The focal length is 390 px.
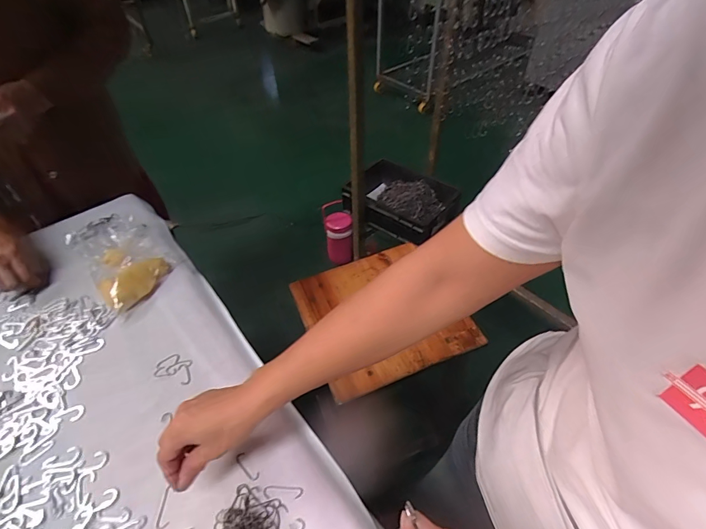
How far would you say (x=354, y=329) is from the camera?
0.36m

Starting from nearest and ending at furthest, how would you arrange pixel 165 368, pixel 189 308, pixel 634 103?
1. pixel 634 103
2. pixel 165 368
3. pixel 189 308

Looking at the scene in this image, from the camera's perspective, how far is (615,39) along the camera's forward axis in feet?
0.67

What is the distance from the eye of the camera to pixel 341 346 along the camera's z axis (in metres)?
0.36

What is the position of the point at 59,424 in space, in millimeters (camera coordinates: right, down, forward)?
(-359, 195, 478)

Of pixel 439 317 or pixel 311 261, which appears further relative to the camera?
pixel 311 261

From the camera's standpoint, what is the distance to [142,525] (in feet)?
1.33

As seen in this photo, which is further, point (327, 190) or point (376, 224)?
point (327, 190)

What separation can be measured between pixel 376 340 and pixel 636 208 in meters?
0.23

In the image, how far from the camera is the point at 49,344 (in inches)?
21.83

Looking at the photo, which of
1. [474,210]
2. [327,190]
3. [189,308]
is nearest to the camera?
[474,210]

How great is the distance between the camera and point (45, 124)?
0.66 metres

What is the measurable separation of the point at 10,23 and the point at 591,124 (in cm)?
104.7

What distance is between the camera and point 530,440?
0.34 metres

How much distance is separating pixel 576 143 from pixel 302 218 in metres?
1.71

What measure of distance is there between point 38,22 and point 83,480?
32.14 inches

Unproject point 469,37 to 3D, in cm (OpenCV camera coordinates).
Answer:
(25.5, -49.8, 85.7)

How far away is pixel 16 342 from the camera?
558 mm

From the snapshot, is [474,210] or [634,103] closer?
[634,103]

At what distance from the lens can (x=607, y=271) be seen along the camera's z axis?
0.21 m

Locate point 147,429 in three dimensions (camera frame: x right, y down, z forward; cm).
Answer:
(-24.8, 19.9, 47.2)

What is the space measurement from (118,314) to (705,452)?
2.146 ft

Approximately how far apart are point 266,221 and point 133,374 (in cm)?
140.8
